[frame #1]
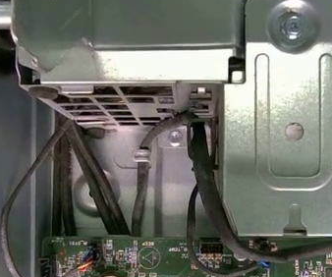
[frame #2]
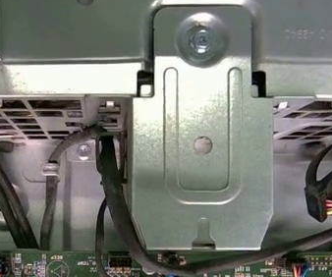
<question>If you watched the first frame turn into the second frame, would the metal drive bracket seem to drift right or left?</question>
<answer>Left</answer>
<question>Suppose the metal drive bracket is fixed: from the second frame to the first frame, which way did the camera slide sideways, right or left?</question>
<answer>Left</answer>
